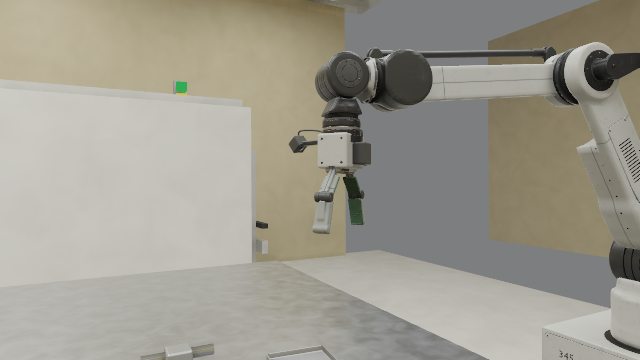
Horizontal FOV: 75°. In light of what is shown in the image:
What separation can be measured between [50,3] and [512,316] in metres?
6.299

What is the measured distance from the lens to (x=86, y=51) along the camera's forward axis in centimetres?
533.4

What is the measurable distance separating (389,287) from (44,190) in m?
3.620

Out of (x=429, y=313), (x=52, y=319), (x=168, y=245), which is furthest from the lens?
(x=429, y=313)

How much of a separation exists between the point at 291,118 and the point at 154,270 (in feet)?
13.191

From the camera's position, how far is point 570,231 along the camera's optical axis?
7.285m

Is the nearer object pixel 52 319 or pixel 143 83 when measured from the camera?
pixel 52 319

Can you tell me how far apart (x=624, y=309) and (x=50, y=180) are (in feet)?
9.990

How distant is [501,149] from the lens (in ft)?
28.078

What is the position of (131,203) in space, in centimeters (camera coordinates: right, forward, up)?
(-133.1, 294.6, -16.6)

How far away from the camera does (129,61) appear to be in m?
5.559

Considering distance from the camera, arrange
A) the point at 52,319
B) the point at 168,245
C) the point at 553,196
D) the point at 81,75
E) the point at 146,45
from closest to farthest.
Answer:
the point at 52,319
the point at 168,245
the point at 81,75
the point at 146,45
the point at 553,196

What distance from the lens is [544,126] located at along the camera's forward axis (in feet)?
25.302

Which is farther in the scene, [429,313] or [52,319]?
[429,313]

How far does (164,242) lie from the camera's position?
304.4cm

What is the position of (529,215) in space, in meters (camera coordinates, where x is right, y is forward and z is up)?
(4.014, 7.994, -0.680)

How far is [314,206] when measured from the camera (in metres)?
6.789

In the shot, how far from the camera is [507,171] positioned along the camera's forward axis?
8431mm

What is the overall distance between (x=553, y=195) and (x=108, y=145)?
738.7 cm

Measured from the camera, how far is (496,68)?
2.628 feet

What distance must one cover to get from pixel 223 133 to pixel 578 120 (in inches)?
256.93

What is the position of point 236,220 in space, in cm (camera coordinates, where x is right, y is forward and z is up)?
(-65.8, 328.6, -31.9)

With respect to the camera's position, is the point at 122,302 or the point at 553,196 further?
the point at 553,196
